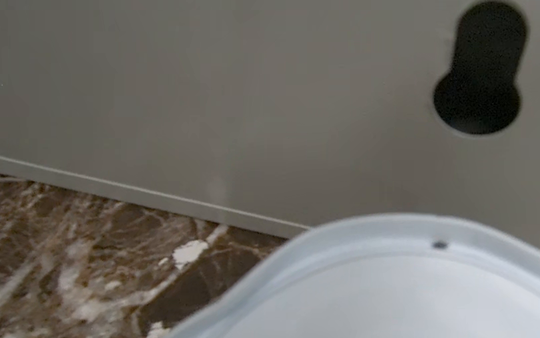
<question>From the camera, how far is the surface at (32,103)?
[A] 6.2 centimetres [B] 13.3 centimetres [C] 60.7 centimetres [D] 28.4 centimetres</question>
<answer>B</answer>
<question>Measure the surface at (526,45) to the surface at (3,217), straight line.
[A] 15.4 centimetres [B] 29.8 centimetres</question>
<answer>A</answer>
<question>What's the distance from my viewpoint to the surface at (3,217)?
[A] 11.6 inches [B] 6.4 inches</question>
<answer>B</answer>
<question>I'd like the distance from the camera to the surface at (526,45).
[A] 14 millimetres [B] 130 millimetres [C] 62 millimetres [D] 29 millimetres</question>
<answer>C</answer>
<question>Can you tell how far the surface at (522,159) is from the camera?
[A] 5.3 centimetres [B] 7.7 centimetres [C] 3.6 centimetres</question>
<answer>B</answer>
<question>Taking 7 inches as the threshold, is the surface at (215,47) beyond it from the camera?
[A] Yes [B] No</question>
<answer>B</answer>
